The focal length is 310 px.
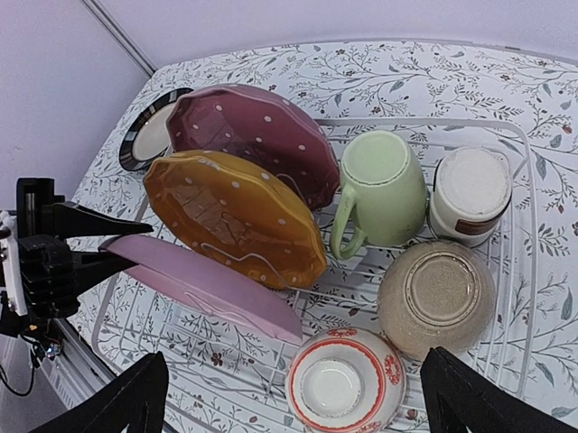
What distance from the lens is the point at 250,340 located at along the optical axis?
33.8cm

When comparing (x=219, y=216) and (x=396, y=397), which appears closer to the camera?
(x=396, y=397)

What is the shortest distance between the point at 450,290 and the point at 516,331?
0.122 meters

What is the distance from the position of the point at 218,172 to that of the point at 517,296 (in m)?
0.311

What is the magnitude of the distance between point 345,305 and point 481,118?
0.305 m

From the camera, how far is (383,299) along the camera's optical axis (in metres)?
0.244

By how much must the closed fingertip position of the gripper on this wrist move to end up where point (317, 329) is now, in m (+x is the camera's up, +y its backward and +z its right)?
(-0.072, -0.222, 0.027)

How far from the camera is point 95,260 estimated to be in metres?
0.198

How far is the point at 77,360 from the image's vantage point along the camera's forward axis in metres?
0.425

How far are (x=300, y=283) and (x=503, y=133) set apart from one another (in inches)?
12.65

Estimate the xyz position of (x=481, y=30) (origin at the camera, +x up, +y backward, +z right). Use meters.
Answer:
(0.323, -0.398, 0.334)

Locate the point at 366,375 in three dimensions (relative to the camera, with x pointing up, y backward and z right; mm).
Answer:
(-125, -211, 58)

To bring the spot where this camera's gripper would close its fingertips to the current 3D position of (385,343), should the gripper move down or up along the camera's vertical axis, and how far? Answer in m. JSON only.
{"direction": "down", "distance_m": 0.059}

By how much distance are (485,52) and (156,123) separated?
66.9 centimetres

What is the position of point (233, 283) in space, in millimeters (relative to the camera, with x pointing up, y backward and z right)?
(-45, -193, -37)

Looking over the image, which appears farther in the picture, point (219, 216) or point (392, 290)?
point (219, 216)

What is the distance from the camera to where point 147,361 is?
3.26 inches

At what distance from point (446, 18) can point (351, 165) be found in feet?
1.358

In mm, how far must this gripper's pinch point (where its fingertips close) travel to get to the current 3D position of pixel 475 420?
59

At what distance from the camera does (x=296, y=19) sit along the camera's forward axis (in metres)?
0.542

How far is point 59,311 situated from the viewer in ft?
0.519

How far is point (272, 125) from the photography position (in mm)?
277

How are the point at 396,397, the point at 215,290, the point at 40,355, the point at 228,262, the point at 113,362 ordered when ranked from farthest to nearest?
the point at 40,355
the point at 113,362
the point at 228,262
the point at 396,397
the point at 215,290

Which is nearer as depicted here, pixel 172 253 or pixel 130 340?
pixel 172 253

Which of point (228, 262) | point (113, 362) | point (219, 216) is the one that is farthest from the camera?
point (113, 362)

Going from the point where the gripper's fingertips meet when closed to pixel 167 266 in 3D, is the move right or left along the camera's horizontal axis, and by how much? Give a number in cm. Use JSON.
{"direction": "left", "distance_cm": 8.0}

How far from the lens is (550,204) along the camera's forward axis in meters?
0.268
